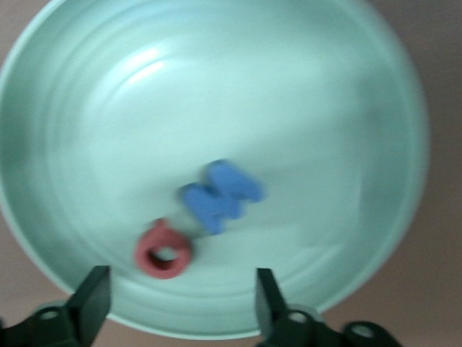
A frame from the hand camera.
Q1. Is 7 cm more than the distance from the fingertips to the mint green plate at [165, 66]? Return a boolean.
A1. False

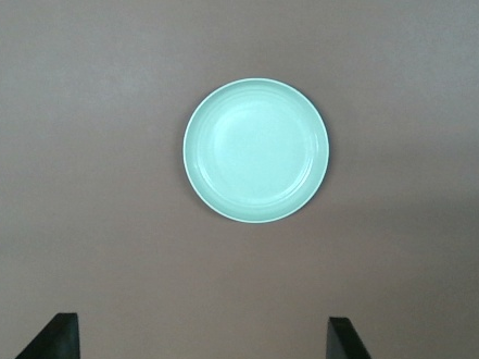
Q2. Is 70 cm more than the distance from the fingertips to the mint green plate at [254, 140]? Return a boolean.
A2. True

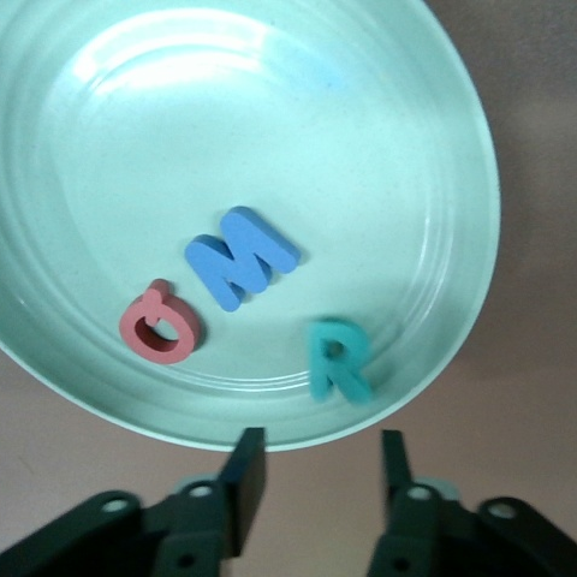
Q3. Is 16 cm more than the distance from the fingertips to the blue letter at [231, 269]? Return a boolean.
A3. True

